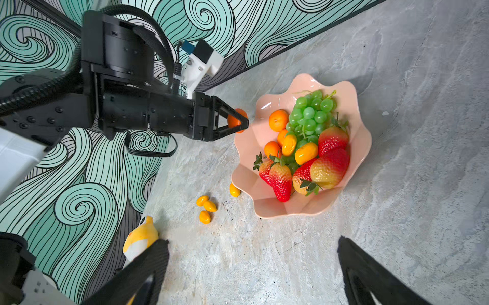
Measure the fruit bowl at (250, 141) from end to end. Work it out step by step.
Real size ≈ 24.0 cm
Edge pixels: (254, 210), (344, 81)
Size in the image = √((344 - 254)² + (210 - 81)²) = 157 px
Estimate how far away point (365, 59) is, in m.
0.332
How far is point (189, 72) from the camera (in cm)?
27.8
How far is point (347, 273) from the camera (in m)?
0.090
